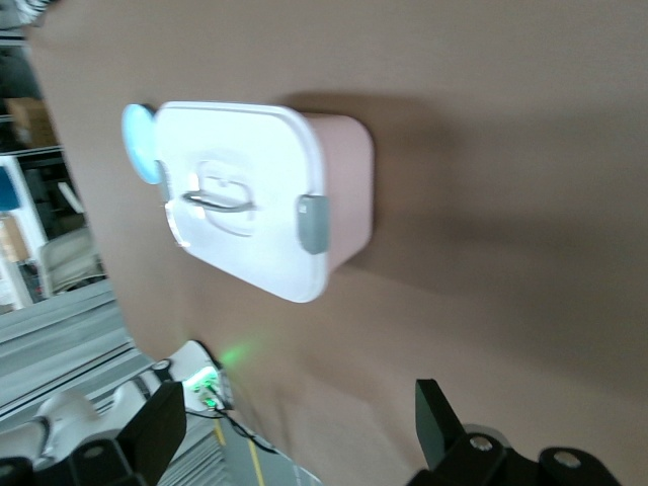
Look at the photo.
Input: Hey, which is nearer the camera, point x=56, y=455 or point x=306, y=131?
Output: point x=306, y=131
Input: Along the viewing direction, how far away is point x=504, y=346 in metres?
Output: 0.491
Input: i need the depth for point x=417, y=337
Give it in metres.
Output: 0.582
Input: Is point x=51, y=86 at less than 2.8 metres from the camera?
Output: yep
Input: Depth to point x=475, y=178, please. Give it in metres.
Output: 0.447
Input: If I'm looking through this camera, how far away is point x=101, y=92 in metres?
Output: 1.027
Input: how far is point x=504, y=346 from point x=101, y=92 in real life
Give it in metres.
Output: 1.114
